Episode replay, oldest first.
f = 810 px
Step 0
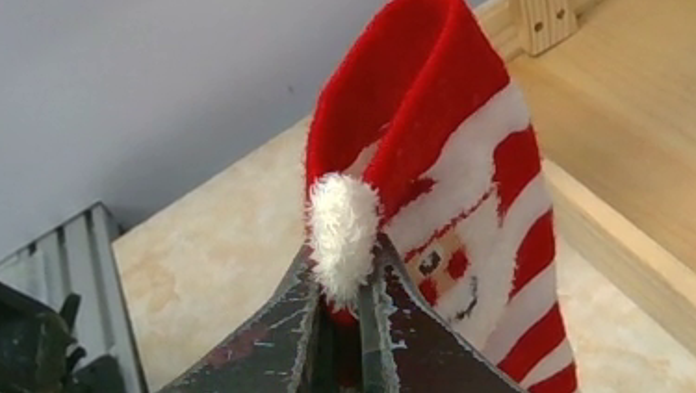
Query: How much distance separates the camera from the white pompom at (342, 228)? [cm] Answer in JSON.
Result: {"estimate_cm": 11.5}
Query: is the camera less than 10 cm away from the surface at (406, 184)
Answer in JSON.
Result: {"estimate": false}
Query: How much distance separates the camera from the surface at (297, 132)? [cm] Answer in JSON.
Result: {"estimate_cm": 72.2}
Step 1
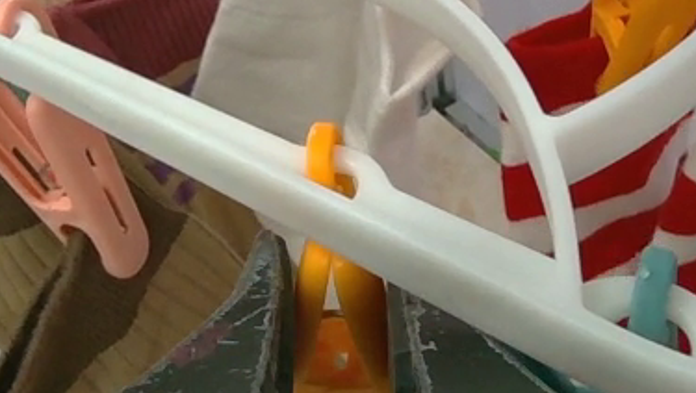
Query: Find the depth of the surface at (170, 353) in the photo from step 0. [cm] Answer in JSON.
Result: {"estimate_cm": 58.6}
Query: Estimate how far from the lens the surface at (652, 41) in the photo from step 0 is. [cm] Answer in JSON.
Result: {"estimate_cm": 59.2}
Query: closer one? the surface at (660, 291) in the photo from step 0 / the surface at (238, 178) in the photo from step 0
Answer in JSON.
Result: {"estimate": "surface at (660, 291) in the photo from step 0"}
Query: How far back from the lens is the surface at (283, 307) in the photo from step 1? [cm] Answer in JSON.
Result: {"estimate_cm": 10.8}
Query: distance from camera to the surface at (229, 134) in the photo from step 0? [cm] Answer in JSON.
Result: {"estimate_cm": 78.5}
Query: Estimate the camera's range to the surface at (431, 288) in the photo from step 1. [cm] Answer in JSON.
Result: {"estimate_cm": 9.9}
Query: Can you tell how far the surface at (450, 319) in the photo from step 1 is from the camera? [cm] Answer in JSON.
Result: {"estimate_cm": 10.1}
